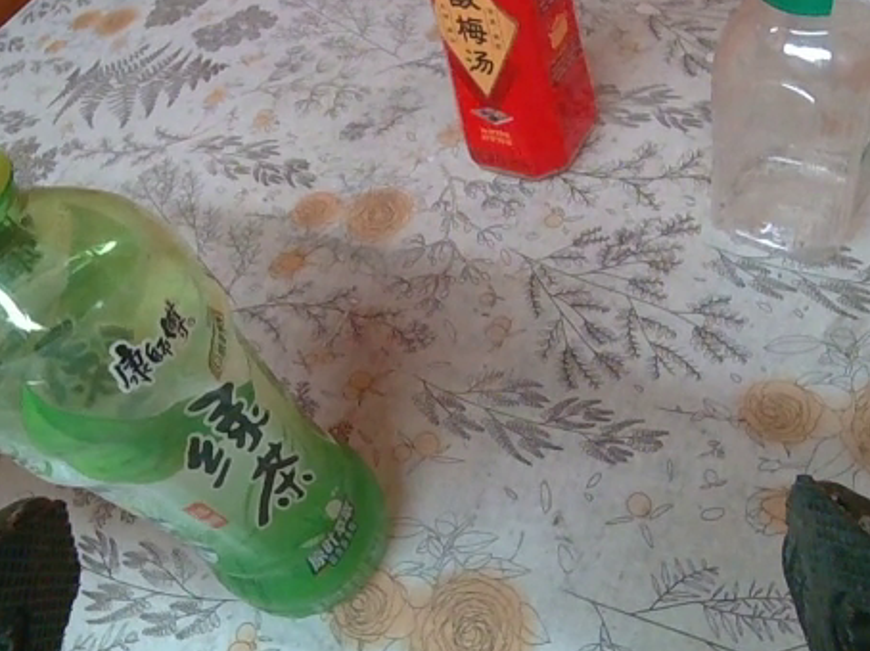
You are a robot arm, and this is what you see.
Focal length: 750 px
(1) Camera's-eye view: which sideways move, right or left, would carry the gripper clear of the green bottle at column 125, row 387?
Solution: Right.
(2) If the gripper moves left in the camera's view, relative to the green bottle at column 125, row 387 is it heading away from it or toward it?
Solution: Toward it.
